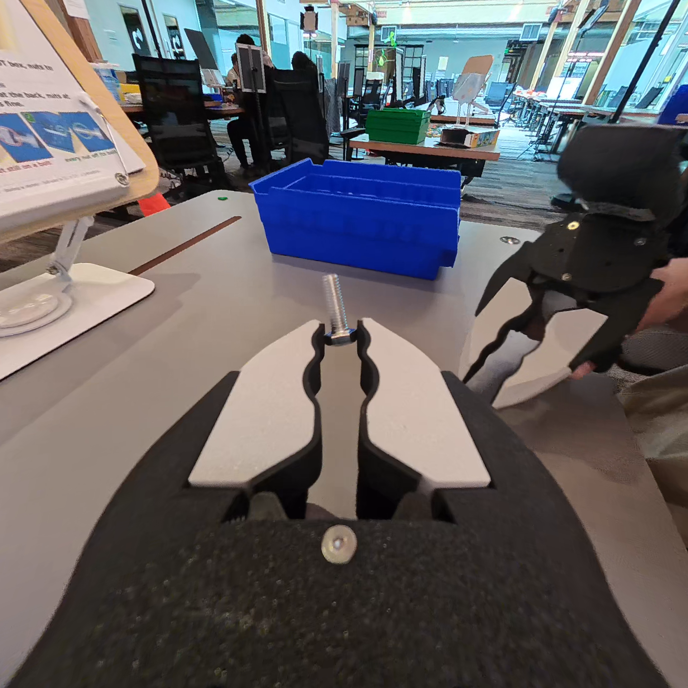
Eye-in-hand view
| the blue bin seen at (x=357, y=219) camera depth | 38.0 centimeters |
| farther from camera (the grey table seen at (x=208, y=297) vs the silver threaded bolt seen at (x=336, y=312)) | The grey table |
| the spot at (x=63, y=115) camera distance | 27.2 centimeters |
| the spot at (x=240, y=315)/the spot at (x=215, y=471) closer to camera | The spot at (x=215, y=471) |
| depth of the spot at (x=626, y=532) | 18.3 centimeters |
| the spot at (x=80, y=171) camera distance | 27.6 centimeters |
| measured distance the grey table seen at (x=208, y=297) to the silver threaded bolt seen at (x=336, y=312) | 30.2 centimeters |
